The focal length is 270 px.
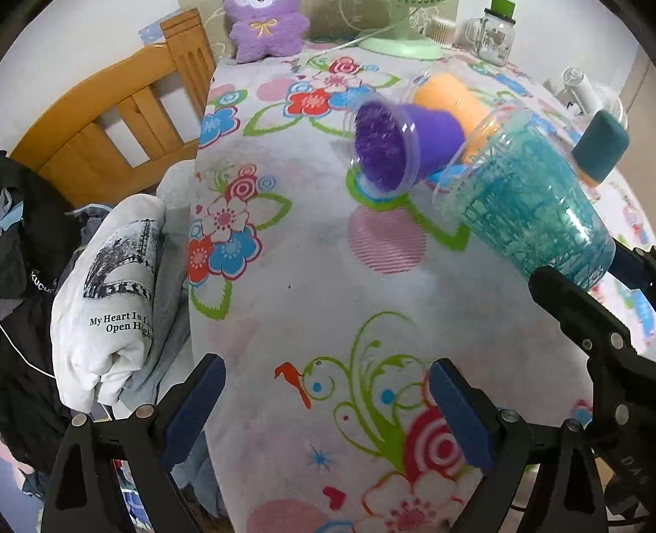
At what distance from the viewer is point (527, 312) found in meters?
0.153

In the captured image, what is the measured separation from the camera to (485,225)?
9.6 cm

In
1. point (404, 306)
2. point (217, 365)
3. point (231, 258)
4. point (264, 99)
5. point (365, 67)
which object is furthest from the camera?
point (365, 67)

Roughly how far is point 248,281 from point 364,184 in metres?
0.117

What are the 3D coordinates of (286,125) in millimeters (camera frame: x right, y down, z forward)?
(-43, -148, 247)

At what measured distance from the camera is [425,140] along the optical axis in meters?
0.149

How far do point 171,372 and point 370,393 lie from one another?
279 millimetres

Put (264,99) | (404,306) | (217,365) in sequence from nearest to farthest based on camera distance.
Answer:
(217,365), (404,306), (264,99)

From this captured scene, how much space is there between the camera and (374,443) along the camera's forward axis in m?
0.126

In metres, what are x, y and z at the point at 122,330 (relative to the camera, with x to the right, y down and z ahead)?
(-0.236, 0.069, 0.229)

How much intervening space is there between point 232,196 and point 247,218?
0.029 meters

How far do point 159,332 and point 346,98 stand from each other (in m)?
0.370

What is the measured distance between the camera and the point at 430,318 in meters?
0.157

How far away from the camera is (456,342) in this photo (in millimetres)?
149

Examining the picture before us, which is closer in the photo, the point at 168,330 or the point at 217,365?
the point at 217,365

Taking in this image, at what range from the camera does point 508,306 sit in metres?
0.156

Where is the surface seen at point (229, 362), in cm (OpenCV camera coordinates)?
(-6.2, 6.0, 15.0)

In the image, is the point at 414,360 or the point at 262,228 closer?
the point at 414,360

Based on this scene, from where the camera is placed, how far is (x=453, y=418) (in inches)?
3.15

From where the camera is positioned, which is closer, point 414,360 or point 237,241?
point 414,360

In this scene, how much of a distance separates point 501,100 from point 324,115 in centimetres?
29.2

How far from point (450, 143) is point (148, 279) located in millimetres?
378

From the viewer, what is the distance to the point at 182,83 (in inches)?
15.48
